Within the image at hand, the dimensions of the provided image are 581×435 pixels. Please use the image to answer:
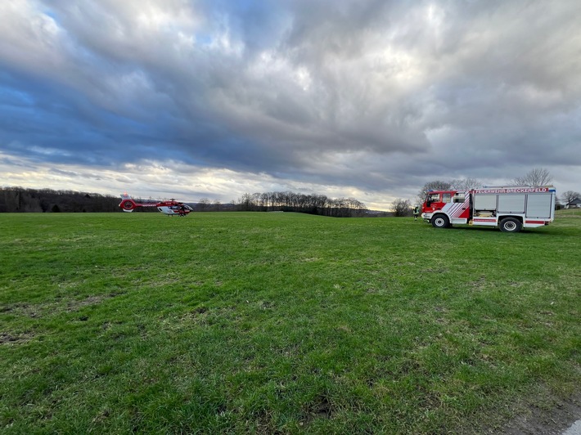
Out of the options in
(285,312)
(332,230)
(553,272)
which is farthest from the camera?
(332,230)

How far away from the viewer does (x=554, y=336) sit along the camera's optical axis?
384 centimetres

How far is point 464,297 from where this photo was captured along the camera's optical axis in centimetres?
554

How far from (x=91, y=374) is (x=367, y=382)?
3069 millimetres

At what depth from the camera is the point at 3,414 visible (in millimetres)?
2395

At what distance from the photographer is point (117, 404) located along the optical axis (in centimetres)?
250

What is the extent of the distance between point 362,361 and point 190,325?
2.69 meters

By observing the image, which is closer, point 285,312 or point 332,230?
point 285,312

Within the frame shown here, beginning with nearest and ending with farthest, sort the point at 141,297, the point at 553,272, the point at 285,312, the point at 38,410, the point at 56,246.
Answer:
the point at 38,410
the point at 285,312
the point at 141,297
the point at 553,272
the point at 56,246

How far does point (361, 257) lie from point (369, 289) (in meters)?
3.71

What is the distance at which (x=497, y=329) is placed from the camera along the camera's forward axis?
4.08 m

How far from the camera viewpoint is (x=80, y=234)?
49.0 ft

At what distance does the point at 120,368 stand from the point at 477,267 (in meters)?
9.38

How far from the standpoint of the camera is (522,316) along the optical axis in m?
4.57

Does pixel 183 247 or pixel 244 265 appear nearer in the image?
pixel 244 265

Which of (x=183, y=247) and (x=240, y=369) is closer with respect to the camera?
(x=240, y=369)

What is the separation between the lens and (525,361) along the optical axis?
3.21 metres

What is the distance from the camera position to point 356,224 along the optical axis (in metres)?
24.7

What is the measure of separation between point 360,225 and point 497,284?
56.5 ft

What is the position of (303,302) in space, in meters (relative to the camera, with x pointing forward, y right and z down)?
(5.21, 0.25, 1.70)

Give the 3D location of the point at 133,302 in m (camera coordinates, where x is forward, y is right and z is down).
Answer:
(5.20, -3.12, 1.70)

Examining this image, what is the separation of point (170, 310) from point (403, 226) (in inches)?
815

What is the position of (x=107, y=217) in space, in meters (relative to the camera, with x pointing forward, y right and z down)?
(28.78, -20.14, 0.05)
